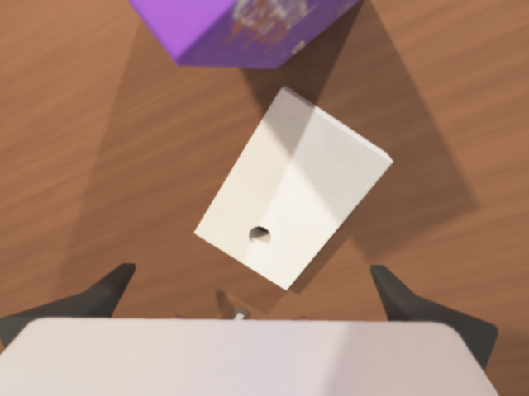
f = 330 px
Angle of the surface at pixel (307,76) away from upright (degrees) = 90
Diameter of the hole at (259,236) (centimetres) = 1.2
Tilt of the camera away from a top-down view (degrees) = 23
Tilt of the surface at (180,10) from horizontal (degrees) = 0
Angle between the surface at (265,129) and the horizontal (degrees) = 0
